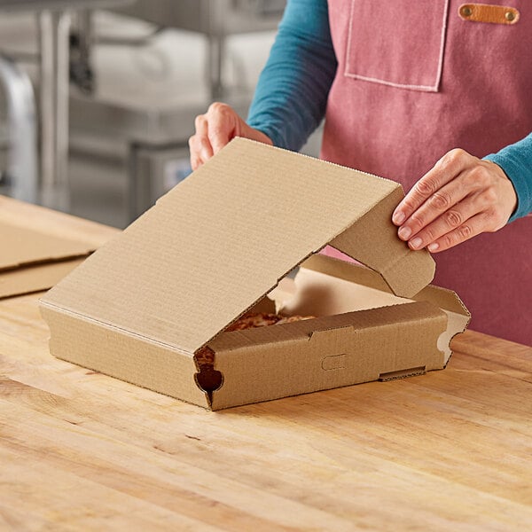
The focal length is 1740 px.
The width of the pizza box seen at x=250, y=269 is 0.2 metres.
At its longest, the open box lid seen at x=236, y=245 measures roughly 0.3 metres.
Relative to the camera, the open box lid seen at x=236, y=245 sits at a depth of 1.5 metres.
